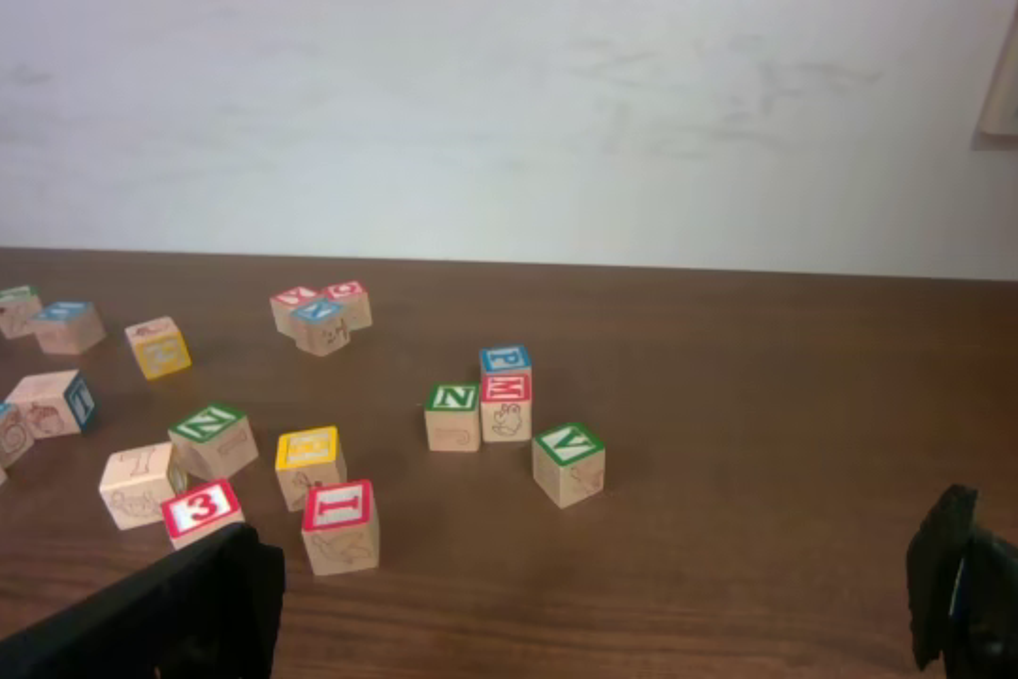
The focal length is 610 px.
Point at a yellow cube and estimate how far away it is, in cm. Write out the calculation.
Position in the image: (157, 340)
Edges: (149, 321), (168, 373)
Size in the image = √((168 − 149)² + (373 − 321)²) = 55 px
Real size ≈ 3.9 cm
Distance = focal length × real size ÷ size in the image = 610 × 3.9 ÷ 55 = 43.3 cm
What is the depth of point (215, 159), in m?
0.595
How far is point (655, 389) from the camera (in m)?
0.434
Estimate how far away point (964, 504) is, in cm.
8.7
